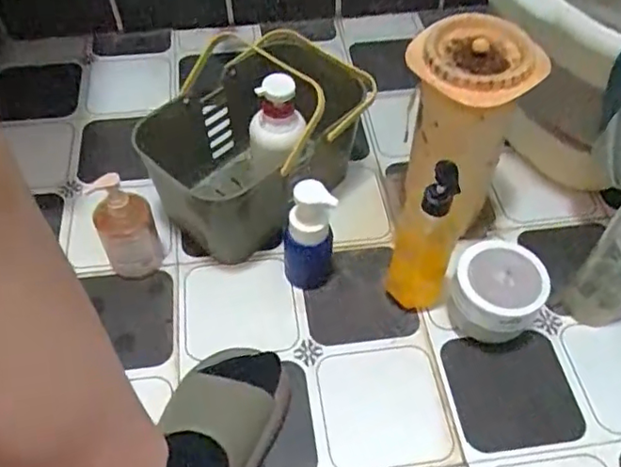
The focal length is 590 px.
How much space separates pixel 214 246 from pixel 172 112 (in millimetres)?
188

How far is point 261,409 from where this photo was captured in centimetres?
57.1

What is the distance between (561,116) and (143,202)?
1.830 ft

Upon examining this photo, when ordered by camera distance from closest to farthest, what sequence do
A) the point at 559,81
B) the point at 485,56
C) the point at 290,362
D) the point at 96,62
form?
the point at 485,56, the point at 290,362, the point at 559,81, the point at 96,62

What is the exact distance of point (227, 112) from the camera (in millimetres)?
800

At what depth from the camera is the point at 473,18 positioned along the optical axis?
64.6 cm

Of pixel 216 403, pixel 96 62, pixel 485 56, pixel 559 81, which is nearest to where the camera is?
pixel 216 403

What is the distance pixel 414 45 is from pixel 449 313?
0.320 metres

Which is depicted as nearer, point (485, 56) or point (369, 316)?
point (485, 56)

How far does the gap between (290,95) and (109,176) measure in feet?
0.725

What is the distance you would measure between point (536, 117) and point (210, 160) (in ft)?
1.507

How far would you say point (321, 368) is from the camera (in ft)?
2.268

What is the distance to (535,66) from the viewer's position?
0.616 m

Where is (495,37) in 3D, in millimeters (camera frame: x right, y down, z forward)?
(195, -207, 625)

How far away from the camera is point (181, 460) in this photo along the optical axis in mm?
545

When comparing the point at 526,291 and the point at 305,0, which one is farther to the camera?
the point at 305,0

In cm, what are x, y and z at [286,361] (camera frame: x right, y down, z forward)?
(-2.8, 14.9, 69.4)

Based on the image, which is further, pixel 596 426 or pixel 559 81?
pixel 559 81

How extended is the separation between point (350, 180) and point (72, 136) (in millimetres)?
418

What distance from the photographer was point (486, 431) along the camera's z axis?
2.213ft

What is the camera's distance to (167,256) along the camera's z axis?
2.532 ft

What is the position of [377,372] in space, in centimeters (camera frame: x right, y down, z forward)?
(7.9, 16.4, 70.0)

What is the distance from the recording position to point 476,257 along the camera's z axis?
67.6 centimetres
